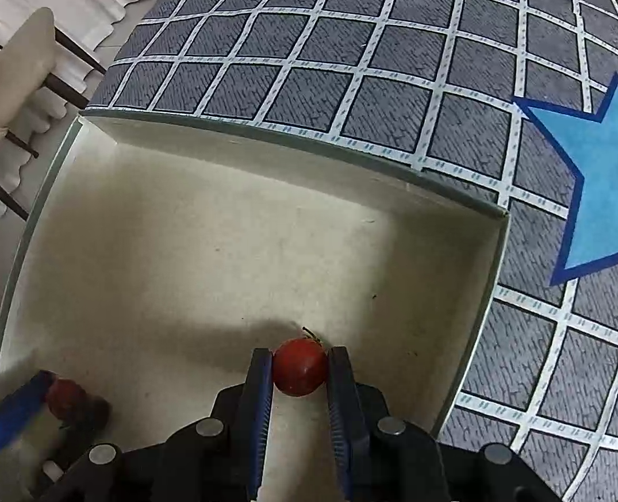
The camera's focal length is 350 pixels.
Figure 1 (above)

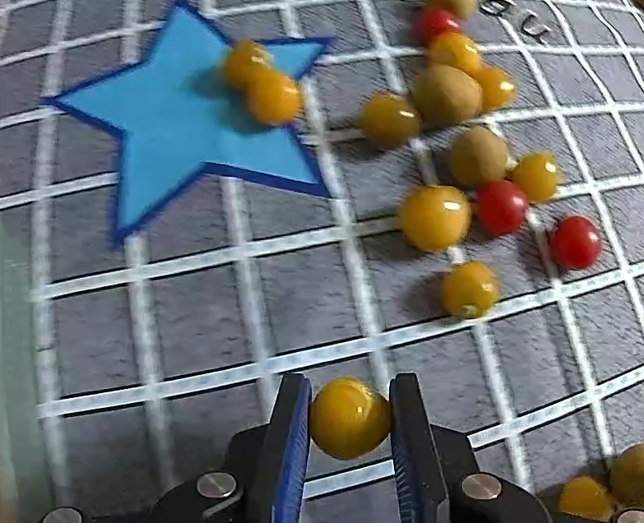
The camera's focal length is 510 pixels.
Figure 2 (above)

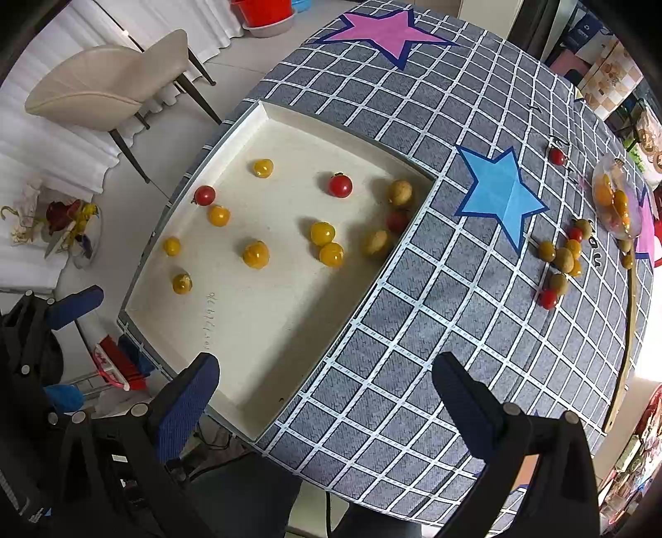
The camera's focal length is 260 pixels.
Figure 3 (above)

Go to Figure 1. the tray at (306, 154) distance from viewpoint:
4.7 inches
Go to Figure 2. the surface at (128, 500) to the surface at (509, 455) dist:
5.1 inches
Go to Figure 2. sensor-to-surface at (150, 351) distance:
6.5 inches
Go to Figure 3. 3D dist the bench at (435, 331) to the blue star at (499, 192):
6.5 inches
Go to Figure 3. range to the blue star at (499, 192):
8.4 inches
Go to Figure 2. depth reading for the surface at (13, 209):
7.0 inches
